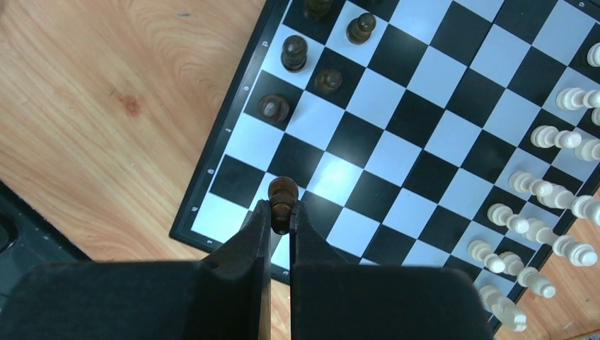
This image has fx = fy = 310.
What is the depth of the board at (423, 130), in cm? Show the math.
Real size ≈ 25.8 cm
Edge pixels: (225, 98), (573, 155)
Size in pixels = √((573 − 225)² + (155 − 98)²) = 353 px
Depth = focal length × real size / size in pixels = 310 × 25.8 / 353 = 22.7 cm
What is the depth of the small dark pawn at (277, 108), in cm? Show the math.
Real size ≈ 2.0 cm
Edge pixels: (260, 100), (287, 113)
Size in pixels = √((287 − 260)² + (113 − 100)²) = 30 px
Depth = focal length × real size / size in pixels = 310 × 2.0 / 30 = 20.7 cm
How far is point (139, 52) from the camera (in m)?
0.214
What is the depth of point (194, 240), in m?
0.230
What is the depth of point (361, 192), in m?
0.225
